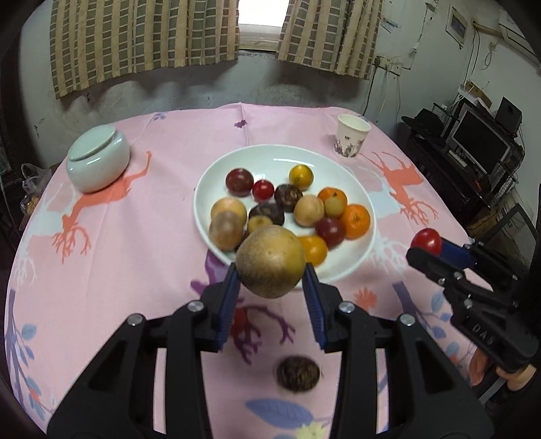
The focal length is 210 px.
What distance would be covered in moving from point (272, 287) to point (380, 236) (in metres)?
0.254

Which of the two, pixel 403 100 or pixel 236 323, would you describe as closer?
pixel 236 323

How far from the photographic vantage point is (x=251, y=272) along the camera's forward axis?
0.339 ft

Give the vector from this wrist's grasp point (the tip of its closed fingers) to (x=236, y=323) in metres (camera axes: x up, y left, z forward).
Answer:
(-0.078, 0.035, 0.062)

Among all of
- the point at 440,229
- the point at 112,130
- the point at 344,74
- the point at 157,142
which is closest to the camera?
the point at 112,130

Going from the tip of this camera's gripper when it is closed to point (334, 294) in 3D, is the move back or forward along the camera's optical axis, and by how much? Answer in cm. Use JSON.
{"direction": "back", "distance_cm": 4.3}

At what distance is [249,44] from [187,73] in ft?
0.987

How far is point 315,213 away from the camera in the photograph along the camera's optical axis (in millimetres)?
256

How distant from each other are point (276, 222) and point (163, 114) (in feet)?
1.459

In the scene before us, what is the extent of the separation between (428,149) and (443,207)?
0.897 metres

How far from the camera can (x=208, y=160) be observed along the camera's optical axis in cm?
34.9

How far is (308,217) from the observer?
257 mm

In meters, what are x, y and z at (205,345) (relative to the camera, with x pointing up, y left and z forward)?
(-0.048, 0.024, 0.062)

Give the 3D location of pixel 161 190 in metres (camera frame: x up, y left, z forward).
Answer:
(0.037, 0.170, 0.292)

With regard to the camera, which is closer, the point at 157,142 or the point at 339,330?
the point at 339,330

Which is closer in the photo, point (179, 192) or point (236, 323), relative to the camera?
point (236, 323)

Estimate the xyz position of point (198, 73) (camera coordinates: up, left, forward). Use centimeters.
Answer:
(63.3, 32.0, 73.0)

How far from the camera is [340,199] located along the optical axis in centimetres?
25.9

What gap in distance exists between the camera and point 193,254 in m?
0.238

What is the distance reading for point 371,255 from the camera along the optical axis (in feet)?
0.884

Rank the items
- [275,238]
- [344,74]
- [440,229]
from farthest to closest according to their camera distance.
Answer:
[344,74]
[440,229]
[275,238]

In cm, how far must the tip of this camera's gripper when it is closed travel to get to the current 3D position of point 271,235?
2.9

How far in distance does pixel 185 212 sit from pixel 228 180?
0.250 ft

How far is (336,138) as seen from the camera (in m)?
0.399

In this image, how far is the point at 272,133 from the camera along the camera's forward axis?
0.424 m

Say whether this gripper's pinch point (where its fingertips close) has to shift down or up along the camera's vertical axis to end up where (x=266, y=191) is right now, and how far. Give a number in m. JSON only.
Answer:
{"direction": "up", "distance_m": 0.066}

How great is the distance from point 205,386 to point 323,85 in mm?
1169
